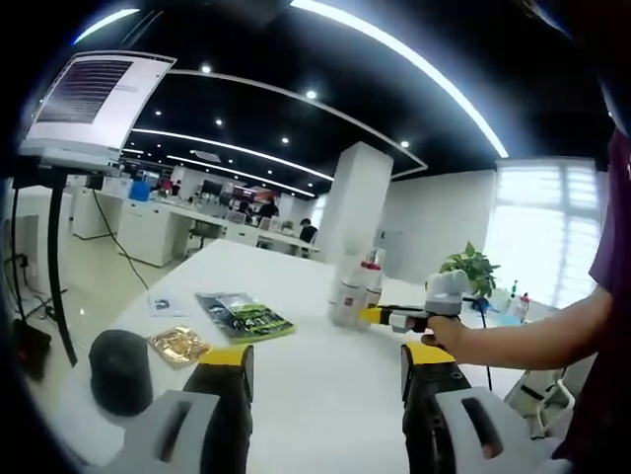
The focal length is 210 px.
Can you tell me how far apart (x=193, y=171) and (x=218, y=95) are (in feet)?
10.415

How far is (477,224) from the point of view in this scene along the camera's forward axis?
86.17 inches

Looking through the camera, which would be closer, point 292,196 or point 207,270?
point 207,270

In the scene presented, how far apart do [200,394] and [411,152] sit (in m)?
3.520

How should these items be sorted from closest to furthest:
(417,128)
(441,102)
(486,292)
(486,292), (441,102), (417,128)

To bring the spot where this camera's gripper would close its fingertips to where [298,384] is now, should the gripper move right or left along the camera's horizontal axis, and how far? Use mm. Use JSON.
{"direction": "left", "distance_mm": 24}

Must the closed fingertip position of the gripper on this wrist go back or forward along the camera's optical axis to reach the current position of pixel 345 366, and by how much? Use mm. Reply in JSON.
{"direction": "forward", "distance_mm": 113}

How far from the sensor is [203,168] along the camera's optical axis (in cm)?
487.1

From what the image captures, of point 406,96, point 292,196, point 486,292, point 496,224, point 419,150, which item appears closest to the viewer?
point 486,292

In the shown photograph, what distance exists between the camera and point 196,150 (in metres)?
4.470

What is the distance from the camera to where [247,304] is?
34.2 cm

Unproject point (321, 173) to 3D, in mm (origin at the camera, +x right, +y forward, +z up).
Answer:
(-66, 4810, 1852)

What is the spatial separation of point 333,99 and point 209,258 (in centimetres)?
263.6

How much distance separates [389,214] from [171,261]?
3.745m

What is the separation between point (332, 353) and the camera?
265mm

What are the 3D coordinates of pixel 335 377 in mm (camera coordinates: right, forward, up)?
(13, 208, -146)

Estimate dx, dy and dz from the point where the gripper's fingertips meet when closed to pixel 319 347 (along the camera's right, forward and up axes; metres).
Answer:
(-0.004, 0.150, -0.087)

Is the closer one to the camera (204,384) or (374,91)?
(204,384)

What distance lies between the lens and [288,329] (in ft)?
0.985

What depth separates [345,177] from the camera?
9.927ft

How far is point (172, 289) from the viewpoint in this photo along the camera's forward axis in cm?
27.7

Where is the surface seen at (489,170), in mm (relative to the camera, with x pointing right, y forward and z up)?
(2330, 2102, 1127)

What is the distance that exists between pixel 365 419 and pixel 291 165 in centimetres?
525.6

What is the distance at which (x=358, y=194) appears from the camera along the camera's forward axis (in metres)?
2.934

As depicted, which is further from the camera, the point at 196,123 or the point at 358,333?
the point at 196,123

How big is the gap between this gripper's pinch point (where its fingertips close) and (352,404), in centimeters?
11.5

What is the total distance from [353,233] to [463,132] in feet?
8.780
